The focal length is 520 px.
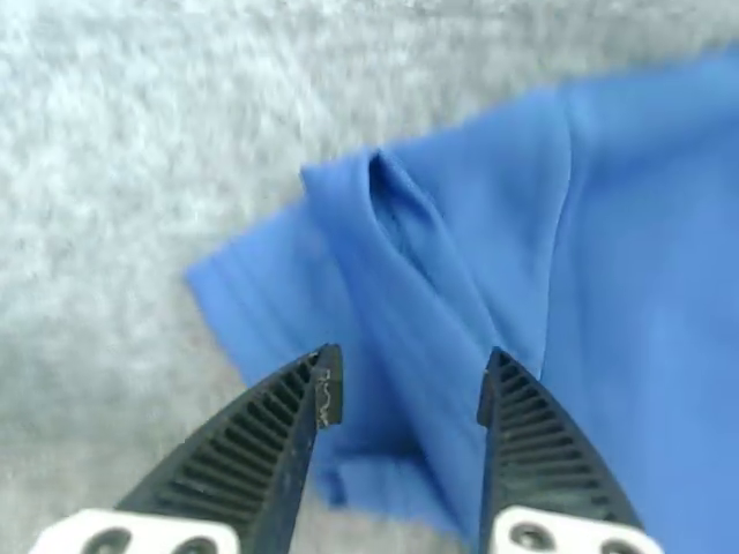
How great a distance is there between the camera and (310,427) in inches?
4.51

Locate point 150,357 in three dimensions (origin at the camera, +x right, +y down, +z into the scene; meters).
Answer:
(-0.069, 0.024, 0.157)

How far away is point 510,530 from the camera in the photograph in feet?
0.241

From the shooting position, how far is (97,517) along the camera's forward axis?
0.238ft

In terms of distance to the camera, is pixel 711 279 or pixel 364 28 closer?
pixel 364 28

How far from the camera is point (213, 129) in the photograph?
14.4 cm

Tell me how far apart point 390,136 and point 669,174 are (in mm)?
86

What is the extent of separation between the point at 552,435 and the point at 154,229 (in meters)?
0.117

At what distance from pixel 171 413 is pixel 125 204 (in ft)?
0.213

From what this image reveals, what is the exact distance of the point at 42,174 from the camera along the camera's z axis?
14.2 cm

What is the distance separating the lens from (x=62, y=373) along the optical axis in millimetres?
155

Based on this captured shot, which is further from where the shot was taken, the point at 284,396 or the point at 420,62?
the point at 420,62

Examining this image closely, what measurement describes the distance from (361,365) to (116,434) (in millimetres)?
81

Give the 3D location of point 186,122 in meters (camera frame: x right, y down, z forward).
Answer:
(-0.053, -0.042, 0.143)

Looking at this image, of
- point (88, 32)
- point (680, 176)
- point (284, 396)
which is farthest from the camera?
point (680, 176)

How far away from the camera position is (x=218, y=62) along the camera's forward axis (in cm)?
14.1

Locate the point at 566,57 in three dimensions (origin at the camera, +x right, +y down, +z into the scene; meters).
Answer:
(0.053, -0.063, 0.150)

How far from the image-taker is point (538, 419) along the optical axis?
10.2 cm

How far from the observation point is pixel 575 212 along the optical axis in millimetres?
149

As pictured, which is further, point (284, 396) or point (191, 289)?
point (191, 289)

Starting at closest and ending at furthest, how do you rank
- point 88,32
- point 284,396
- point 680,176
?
point 284,396 → point 88,32 → point 680,176

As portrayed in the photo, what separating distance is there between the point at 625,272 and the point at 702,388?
0.047 m

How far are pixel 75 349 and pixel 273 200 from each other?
0.240 ft
